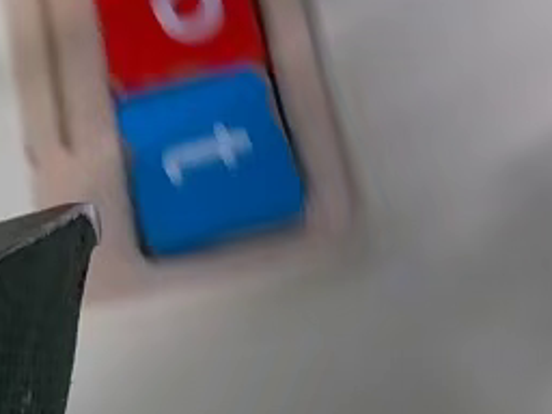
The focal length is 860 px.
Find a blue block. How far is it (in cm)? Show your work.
Pixel: (212, 160)
Opposite edges: (132, 181), (288, 140)
Size in the image = sqrt((288 - 132)^2 + (181 - 140)^2) = 161 px
Actual size ≈ 3.1 cm
Distance = focal length * actual size / size in the image = 860 * 3.1 / 161 = 16.6 cm
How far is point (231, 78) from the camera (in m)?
0.171
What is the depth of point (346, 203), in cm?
16.9
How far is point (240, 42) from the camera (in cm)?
17.4
